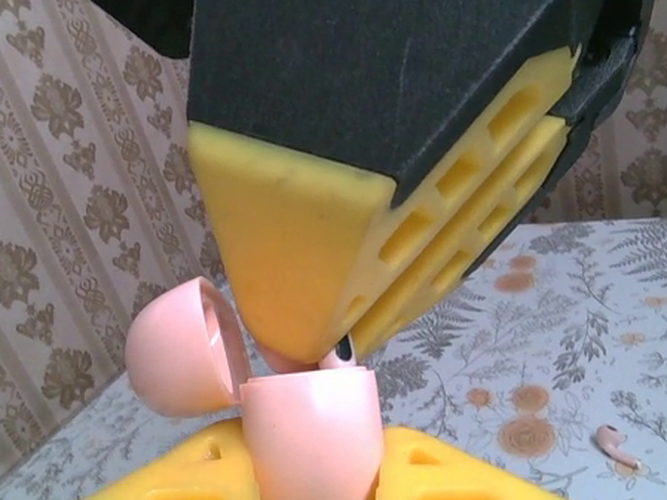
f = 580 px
### What's the additional depth of the point at (443, 321) compared with the pink egg-shaped plastic charging case at pixel (311, 462)? No need to be exact.
503 mm

### Range to the point at (519, 291)? No need to be exact.
588 mm

### what is the distance from camera to the point at (645, 158) minus the distance to the point at (223, 252)
No need to be exact.
586 mm

### Camera distance of the point at (104, 45)? No need to be exact.
690 mm

